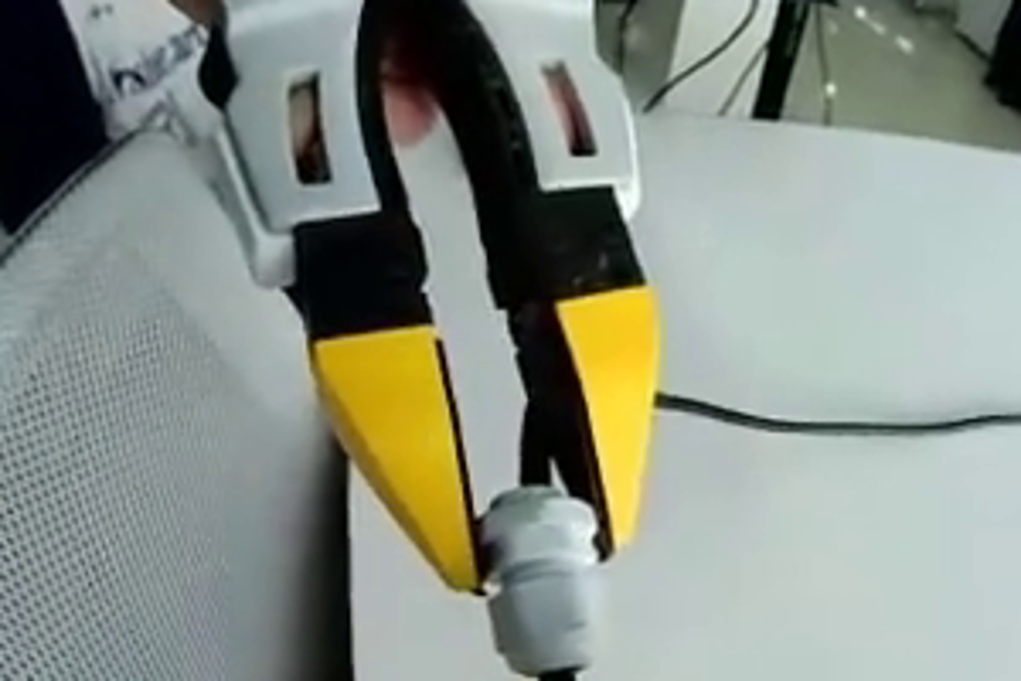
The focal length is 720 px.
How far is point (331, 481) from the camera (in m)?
0.344
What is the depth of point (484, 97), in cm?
13.9
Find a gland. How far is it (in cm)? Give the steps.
Pixel: (542, 570)
Endpoints: (484, 586), (599, 579)
Size in pixels = √((599 - 484)² + (586 - 579)²) = 115 px
Physical size ≈ 1.9 cm
Depth = focal length × physical size / size in pixels = 720 × 1.9 / 115 = 11.9 cm
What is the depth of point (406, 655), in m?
0.271
